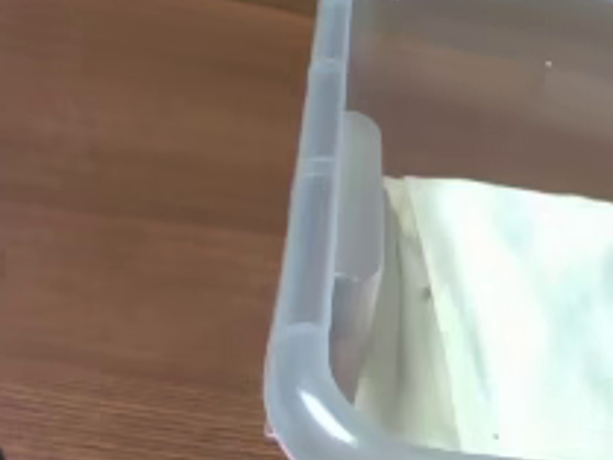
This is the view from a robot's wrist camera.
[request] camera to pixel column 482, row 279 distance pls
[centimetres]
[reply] 29.7 centimetres
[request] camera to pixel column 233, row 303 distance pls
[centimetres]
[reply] 38.1 centimetres
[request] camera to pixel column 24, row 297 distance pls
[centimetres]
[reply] 36.5 centimetres
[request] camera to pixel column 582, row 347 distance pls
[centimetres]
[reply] 28.1 centimetres
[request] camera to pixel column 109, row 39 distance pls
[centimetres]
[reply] 53.2 centimetres
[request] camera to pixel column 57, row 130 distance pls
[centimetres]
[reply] 45.6 centimetres
